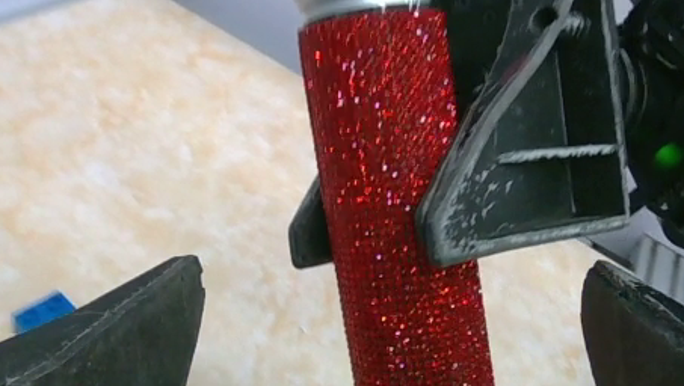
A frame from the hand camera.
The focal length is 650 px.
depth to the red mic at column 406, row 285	164 mm
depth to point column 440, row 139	166 mm
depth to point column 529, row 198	181 mm
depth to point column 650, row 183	300 mm
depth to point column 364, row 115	161 mm
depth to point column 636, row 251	750 mm
